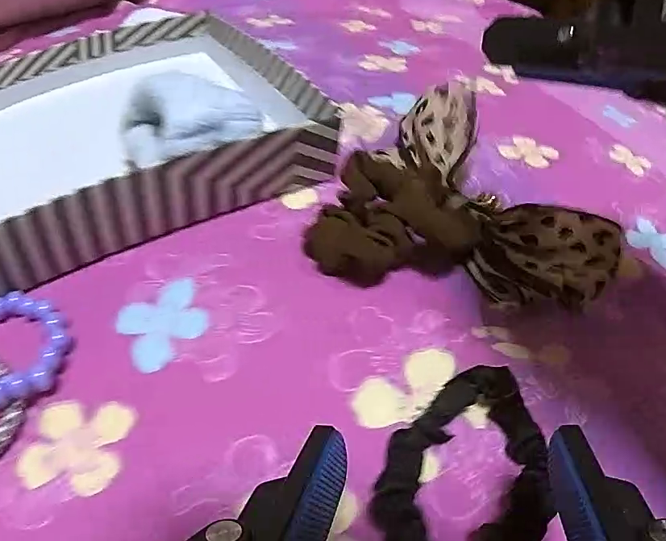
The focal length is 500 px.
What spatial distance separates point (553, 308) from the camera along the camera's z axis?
0.19m

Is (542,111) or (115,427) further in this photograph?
(542,111)

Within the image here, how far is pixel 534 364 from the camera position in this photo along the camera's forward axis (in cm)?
17.2

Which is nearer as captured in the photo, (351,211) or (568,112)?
(351,211)

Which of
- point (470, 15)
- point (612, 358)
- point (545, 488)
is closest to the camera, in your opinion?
point (545, 488)

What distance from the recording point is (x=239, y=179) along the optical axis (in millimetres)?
216

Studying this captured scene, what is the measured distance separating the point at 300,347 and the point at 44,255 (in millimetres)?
114

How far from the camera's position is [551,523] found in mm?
126

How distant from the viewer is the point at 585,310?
0.636ft

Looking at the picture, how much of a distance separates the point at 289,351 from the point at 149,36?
306mm

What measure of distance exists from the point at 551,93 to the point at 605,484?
39.6cm

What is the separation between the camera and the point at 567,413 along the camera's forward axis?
6.14 inches

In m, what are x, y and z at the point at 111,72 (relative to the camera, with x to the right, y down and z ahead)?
(-0.182, -0.154, 0.344)

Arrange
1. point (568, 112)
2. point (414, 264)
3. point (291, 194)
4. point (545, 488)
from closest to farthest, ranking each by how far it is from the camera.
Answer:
point (545, 488)
point (414, 264)
point (291, 194)
point (568, 112)

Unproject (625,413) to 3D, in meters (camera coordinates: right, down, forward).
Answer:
(0.107, 0.053, 0.156)

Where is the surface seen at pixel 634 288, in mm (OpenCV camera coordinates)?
(145, 7, 208)

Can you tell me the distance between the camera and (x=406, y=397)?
16.1cm

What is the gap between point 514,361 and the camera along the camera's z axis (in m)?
0.17

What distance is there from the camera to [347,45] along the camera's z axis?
0.42 meters

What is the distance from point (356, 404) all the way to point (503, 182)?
167 millimetres

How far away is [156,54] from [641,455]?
16.18 inches

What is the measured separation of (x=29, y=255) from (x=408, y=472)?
16.5cm

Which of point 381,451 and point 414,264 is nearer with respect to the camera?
point 381,451
